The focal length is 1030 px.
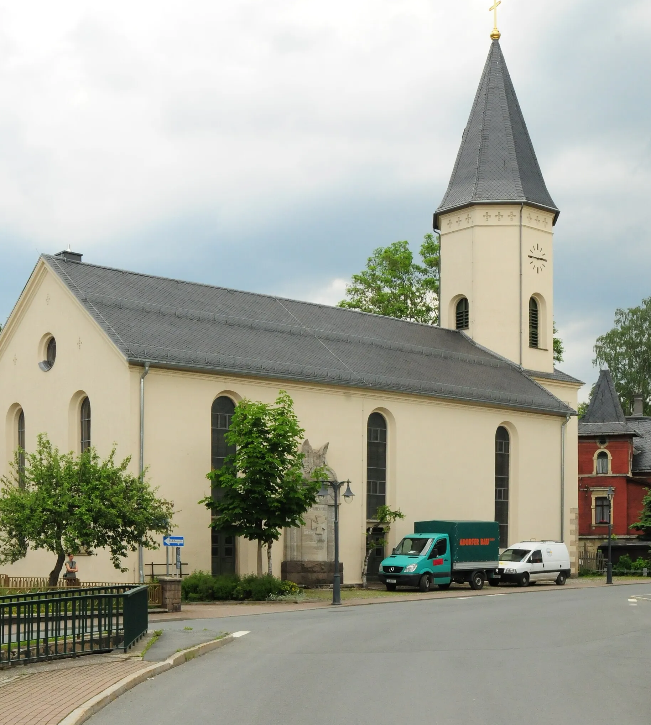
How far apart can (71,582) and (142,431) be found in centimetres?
641

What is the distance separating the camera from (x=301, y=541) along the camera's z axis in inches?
1343

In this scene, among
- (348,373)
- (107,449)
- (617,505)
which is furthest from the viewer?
(617,505)

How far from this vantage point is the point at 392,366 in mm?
40596

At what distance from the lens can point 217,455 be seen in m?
33.7

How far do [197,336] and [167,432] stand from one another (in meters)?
3.87

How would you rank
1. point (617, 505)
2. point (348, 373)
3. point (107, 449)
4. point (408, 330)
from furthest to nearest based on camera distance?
point (617, 505) > point (408, 330) > point (348, 373) > point (107, 449)

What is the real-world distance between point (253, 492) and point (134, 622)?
47.8 ft

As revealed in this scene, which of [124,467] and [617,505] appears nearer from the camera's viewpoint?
[124,467]

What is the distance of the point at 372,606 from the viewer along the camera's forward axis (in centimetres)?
2762

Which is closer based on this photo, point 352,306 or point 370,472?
point 370,472

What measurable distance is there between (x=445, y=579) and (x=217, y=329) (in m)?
11.6

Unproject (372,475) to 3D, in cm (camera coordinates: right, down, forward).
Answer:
(175, 423, 3841)

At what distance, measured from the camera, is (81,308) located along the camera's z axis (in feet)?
110

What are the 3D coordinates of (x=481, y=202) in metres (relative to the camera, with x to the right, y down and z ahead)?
(7.32, -7.52, 48.41)

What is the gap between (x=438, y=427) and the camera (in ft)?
134

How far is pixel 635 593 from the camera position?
32.7 metres

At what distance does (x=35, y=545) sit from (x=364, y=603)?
923 centimetres

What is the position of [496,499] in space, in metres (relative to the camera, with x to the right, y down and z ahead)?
(7.23, 5.79, 43.65)

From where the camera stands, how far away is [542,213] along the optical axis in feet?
162

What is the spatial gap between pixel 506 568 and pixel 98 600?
2489 cm

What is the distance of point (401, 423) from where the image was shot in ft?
129

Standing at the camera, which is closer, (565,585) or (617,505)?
(565,585)
